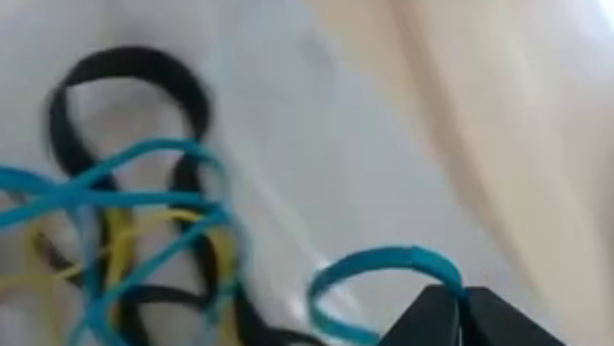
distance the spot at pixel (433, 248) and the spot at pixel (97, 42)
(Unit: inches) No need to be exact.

About 5 inches.

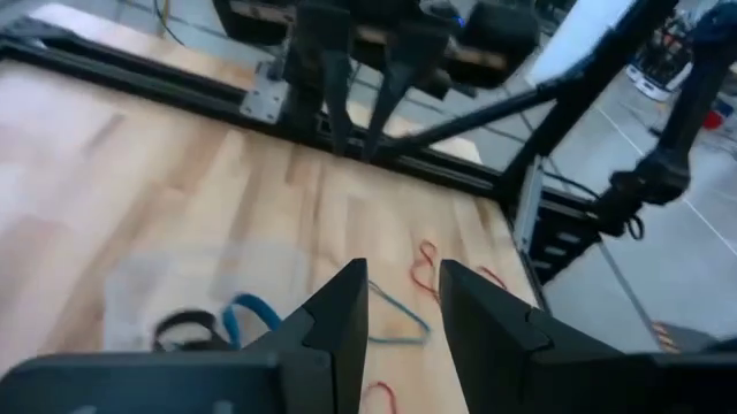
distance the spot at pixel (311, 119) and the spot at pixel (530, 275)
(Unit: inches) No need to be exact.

About 15 inches.

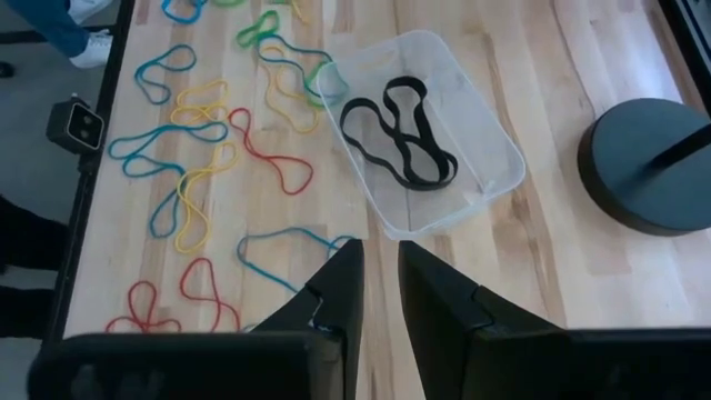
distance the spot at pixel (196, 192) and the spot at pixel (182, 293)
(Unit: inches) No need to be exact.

About 4 inches.

